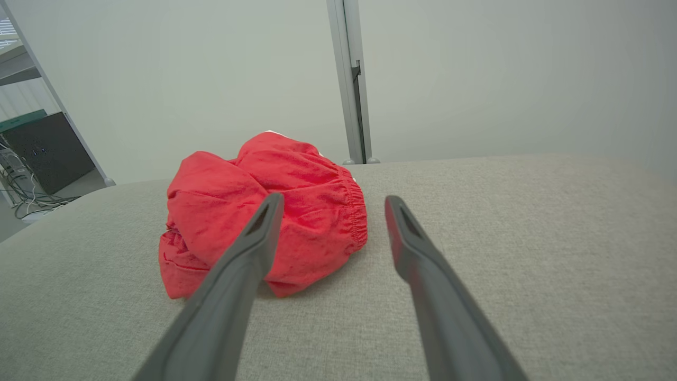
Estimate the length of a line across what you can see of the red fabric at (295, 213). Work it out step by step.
Physical size ≈ 15.9 cm
Edge pixels: (169, 215), (366, 213)
Apparent size = sqrt((366 - 169)^2 + (215 - 213)^2) = 197 px
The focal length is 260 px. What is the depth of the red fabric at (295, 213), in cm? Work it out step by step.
Distance from the camera = focal length * physical size / apparent size = 260 * 15.9 / 197 = 21.0 cm
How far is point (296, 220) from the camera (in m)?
0.211
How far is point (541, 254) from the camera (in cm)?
21.7
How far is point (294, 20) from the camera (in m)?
0.585
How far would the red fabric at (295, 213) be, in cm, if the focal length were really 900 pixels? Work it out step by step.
Distance from the camera = focal length * physical size / apparent size = 900 * 15.9 / 197 = 72.6 cm
